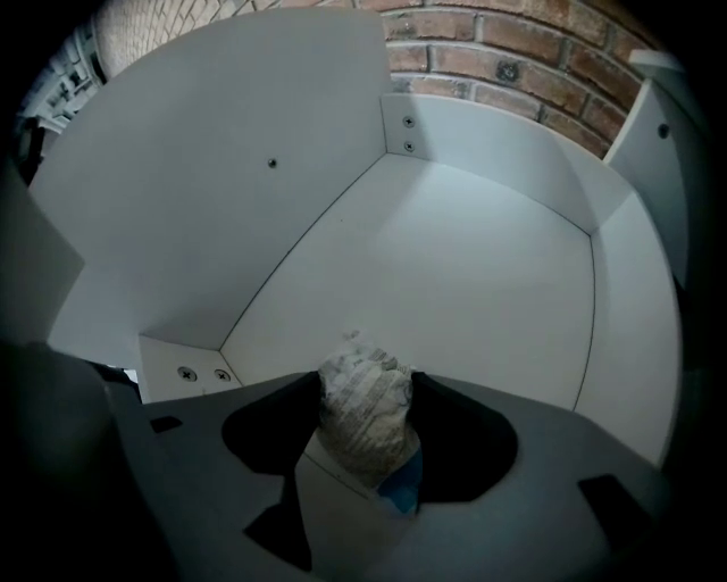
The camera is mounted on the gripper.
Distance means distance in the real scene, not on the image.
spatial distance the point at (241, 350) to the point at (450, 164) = 0.30 metres.
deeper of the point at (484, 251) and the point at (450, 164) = The point at (450, 164).
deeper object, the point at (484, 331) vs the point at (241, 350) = The point at (241, 350).
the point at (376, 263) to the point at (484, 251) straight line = 0.10 metres.
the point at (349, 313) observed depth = 0.13 metres.
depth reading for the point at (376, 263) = 0.14 metres.
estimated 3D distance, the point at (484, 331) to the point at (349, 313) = 0.10 metres.
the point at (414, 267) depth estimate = 0.14 metres.
